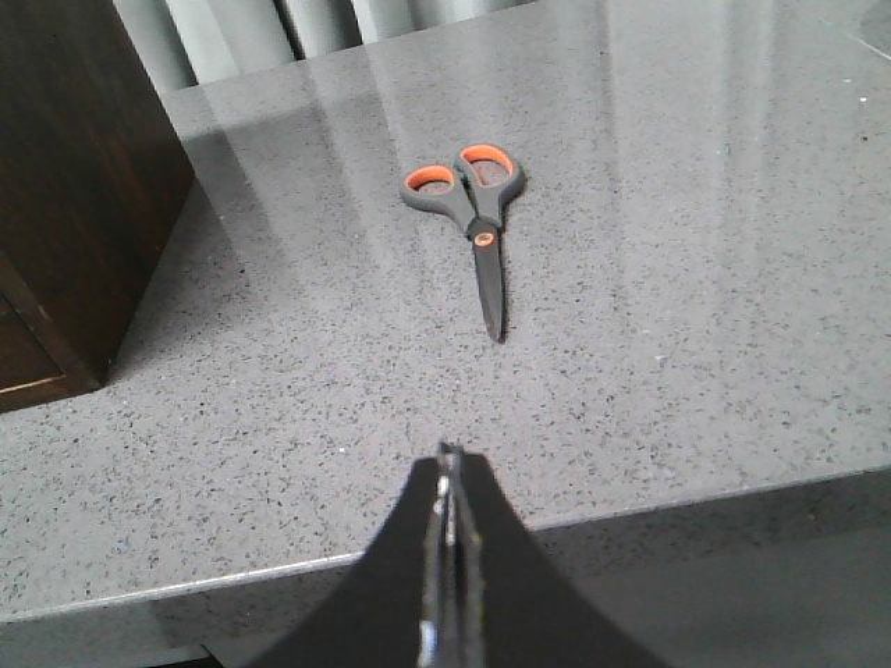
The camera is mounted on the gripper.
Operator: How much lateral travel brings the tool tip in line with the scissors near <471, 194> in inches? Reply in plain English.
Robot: I need to move sideways to line up with the scissors near <471, 194>, and the move is 0.7 inches right.
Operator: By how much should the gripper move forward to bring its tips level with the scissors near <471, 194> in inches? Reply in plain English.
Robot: The fingertips would come level with the scissors near <471, 194> after a forward move of 13.4 inches.
